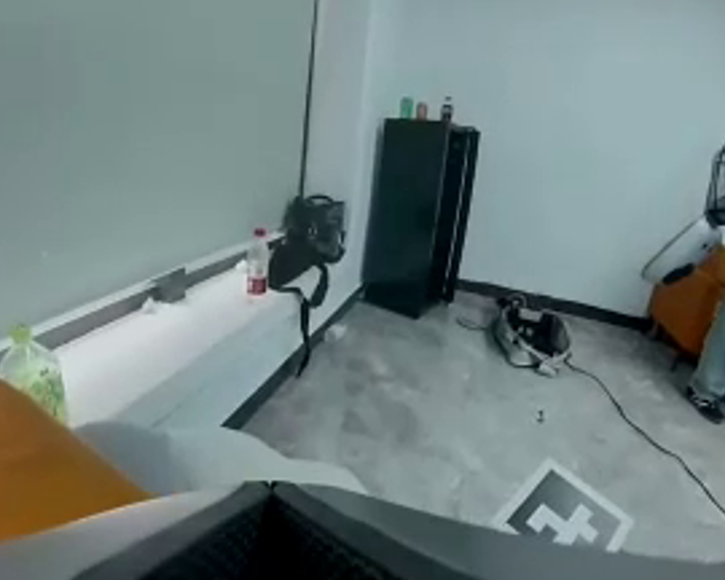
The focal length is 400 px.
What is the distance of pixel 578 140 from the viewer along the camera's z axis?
2.365 m

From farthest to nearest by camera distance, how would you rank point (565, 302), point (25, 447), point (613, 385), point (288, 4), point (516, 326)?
1. point (565, 302)
2. point (516, 326)
3. point (613, 385)
4. point (288, 4)
5. point (25, 447)

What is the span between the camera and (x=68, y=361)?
0.709 metres

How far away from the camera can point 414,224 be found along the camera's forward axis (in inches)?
83.06

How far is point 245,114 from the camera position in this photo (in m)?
1.207

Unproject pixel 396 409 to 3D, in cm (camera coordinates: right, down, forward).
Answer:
(12.4, 41.4, 141.1)

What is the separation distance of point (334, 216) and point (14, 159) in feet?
4.158

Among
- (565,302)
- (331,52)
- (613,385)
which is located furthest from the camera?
(565,302)

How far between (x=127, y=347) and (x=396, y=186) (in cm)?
161.8

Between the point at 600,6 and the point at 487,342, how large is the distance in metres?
2.122

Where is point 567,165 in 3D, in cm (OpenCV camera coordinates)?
(128.1, -74.8, 242.0)

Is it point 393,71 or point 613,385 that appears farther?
point 393,71

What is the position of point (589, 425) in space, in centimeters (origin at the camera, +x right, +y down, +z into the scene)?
(89.0, 51.4, 150.8)

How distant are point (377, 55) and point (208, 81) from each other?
1.055 meters

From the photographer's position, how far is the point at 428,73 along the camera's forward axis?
2.427 m

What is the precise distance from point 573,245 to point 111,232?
8.504 ft

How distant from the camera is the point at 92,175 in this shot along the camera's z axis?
68.0cm

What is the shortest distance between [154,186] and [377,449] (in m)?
0.977

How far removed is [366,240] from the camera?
2249mm

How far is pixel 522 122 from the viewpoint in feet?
7.888

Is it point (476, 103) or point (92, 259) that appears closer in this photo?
point (92, 259)

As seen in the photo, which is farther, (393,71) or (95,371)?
(393,71)

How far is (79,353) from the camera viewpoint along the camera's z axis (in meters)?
0.743
